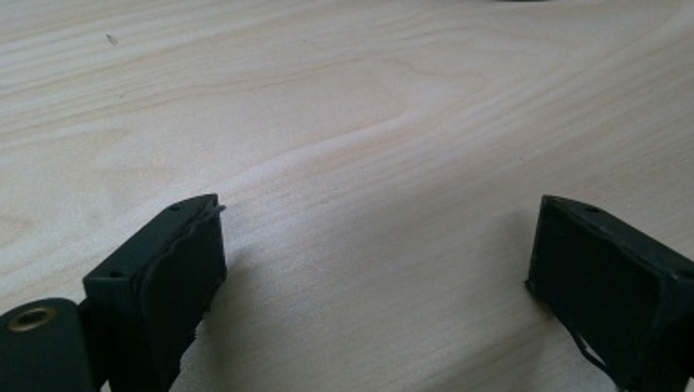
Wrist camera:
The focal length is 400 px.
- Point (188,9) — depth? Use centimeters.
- 15.3 cm
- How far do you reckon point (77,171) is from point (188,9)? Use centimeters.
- 7.6 cm
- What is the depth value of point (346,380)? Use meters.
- 0.091 m
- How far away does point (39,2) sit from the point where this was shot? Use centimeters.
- 15.5 cm
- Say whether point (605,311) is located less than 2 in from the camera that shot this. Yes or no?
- No
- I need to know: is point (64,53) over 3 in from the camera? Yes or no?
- Yes
